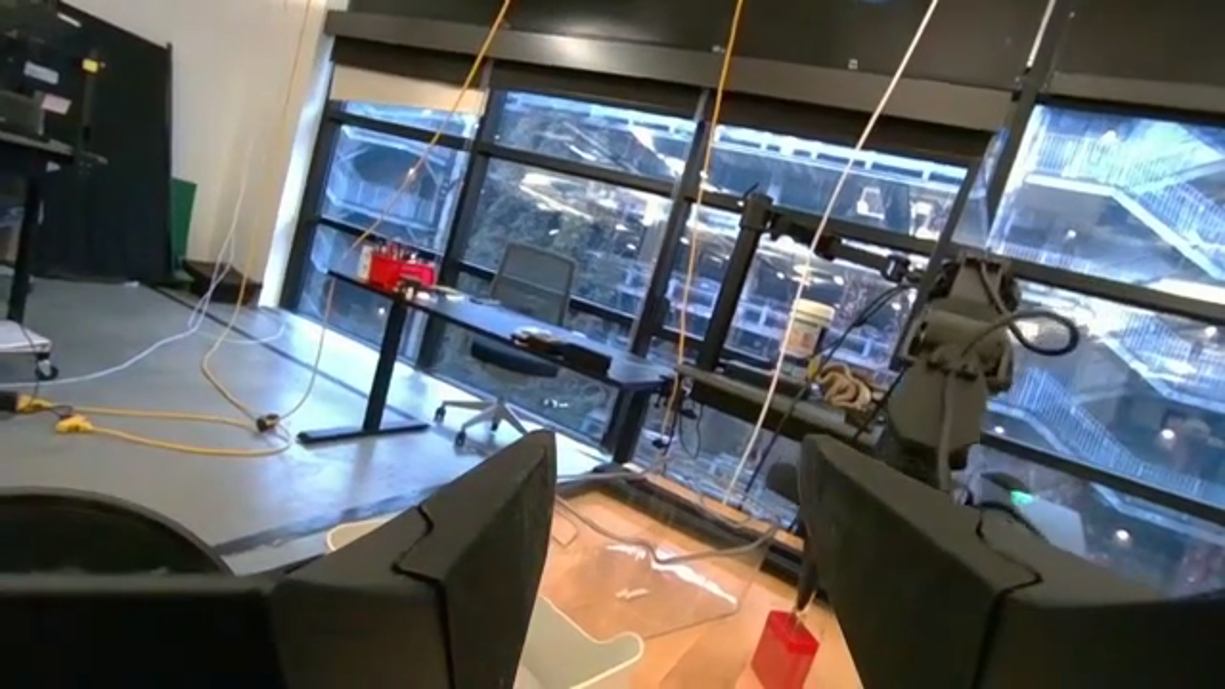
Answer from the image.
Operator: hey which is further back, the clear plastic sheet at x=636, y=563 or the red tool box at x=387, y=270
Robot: The red tool box.
